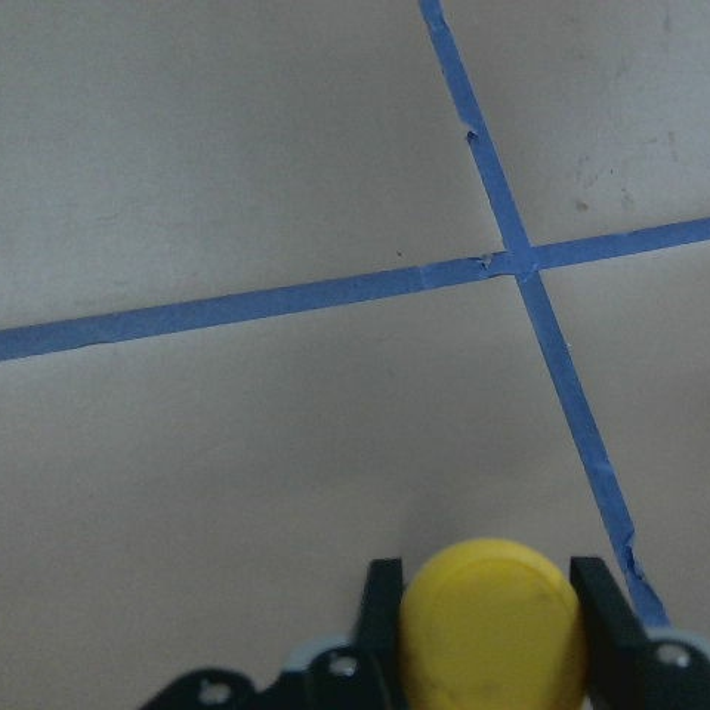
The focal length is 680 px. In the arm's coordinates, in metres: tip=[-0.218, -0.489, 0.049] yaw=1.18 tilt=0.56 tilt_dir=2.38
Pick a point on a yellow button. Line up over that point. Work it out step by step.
Yellow button: pixel (488, 614)
Spot straight below the gripper: (487, 607)
Gap right in the picture ≈ -0.006 m
Gap up in the picture ≈ -0.003 m
Picture right, in the arm's axes = (cos(yaw), sin(yaw)) = (cos(1.18), sin(1.18)) = (0.381, 0.925)
Picture up, in the arm's axes = (-sin(yaw), cos(yaw)) = (-0.925, 0.381)
Move = gap right × picture right + gap up × picture up = -0.006 × (0.381, 0.925) + (-0.003) × (-0.925, 0.381) = (0.000, -0.007) m
Target = tip + move = (-0.218, -0.489) + (0.000, -0.007) = (-0.218, -0.496) m
Distance to move = √(0.000² + (-0.007)²) = 0.007 m
Lined up before the move (within 0.02 m)? 0.007 < 0.02, so yes
